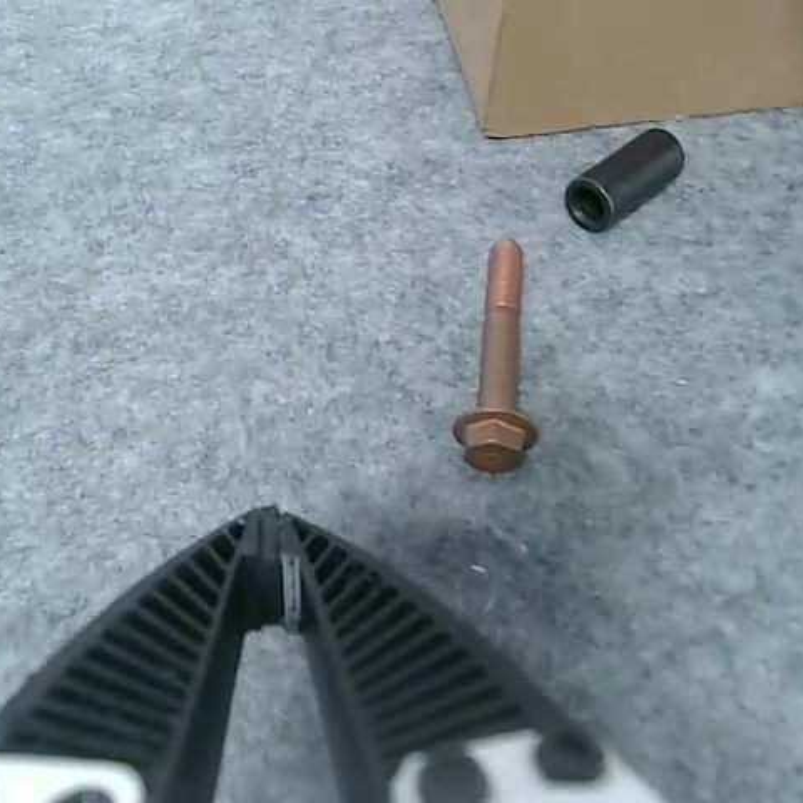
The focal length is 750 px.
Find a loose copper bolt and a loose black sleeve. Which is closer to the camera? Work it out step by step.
Loose copper bolt: at (499, 360), depth ≈ 20.1 cm
Loose black sleeve: at (624, 179), depth ≈ 22.5 cm
Comparison: 20.1 < 22.5
Closer to the camera: loose copper bolt
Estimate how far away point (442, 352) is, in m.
0.22
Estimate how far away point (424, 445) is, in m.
0.20
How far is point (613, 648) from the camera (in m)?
0.17
